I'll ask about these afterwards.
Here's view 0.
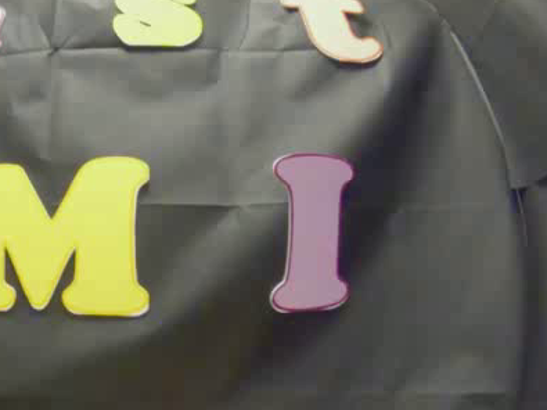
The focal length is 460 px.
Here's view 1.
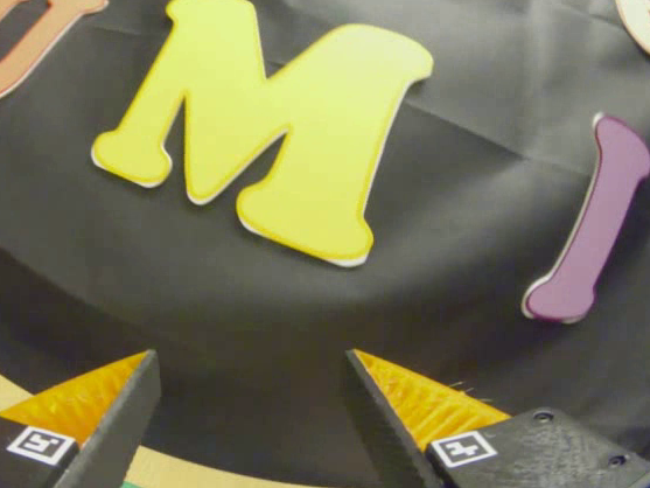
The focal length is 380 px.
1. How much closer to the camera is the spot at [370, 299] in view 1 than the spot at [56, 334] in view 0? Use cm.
25.1cm
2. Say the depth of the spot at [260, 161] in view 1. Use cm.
39.0cm
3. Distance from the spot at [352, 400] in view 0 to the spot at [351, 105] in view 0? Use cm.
63.1cm
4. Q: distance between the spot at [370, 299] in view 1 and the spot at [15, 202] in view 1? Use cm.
45.0cm
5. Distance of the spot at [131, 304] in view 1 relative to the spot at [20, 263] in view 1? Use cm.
16.6cm
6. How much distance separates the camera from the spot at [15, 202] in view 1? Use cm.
34.8cm
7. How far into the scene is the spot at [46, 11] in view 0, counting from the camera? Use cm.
88.2cm
